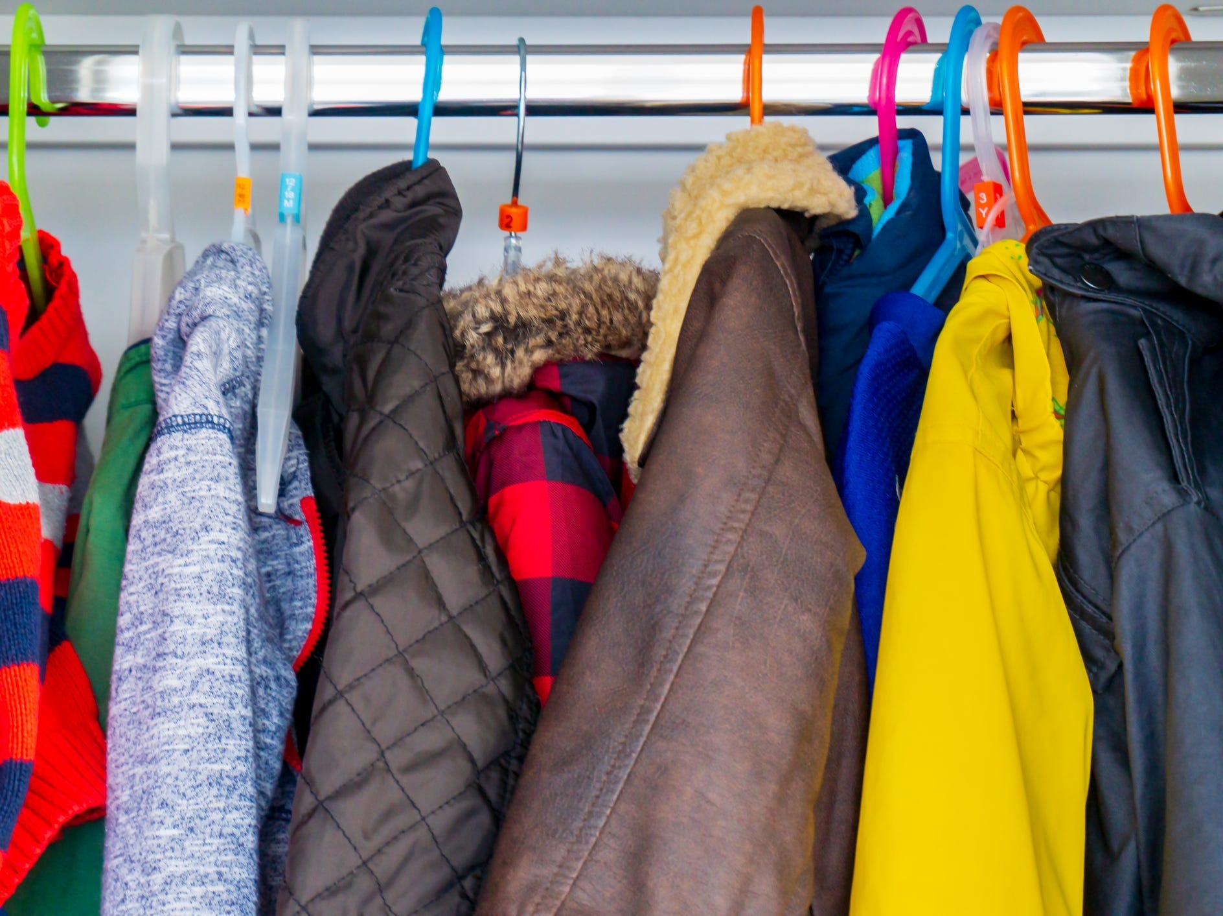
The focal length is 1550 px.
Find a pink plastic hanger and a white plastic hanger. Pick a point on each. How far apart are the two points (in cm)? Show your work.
Pink plastic hanger: pixel (887, 89), depth ≈ 66.5 cm
White plastic hanger: pixel (284, 272), depth ≈ 67.2 cm
Offset in the image plane ≈ 27.2 cm
Depth offset = 67.2 − 66.5 = 0.7 cm
Distance = √(offset in the image plane² + depth offset²) = √(27.2² + 0.7²) = 27.2 cm
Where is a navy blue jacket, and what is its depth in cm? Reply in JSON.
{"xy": [884, 442], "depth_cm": 61.2}
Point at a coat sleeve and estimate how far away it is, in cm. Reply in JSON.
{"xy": [545, 520], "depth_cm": 62.6}
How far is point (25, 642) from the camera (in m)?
0.545
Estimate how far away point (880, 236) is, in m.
0.665
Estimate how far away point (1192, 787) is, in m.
0.530
